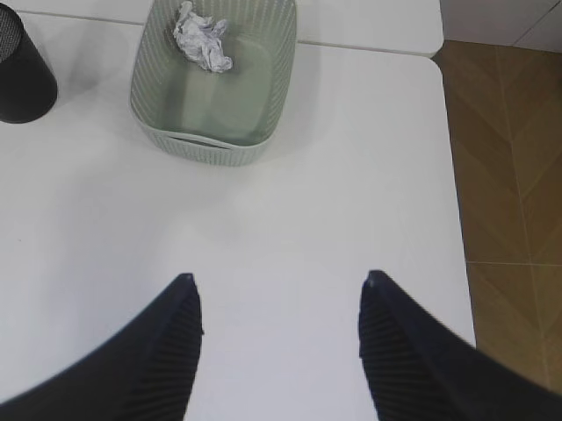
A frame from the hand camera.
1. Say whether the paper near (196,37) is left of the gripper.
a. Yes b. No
a
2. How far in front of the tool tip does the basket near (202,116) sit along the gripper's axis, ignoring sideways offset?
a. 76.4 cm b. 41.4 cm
b
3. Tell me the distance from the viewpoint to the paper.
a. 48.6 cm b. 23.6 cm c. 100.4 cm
a
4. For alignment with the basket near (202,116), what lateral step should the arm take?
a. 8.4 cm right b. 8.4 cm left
b
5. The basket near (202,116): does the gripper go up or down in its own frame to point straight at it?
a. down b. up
a
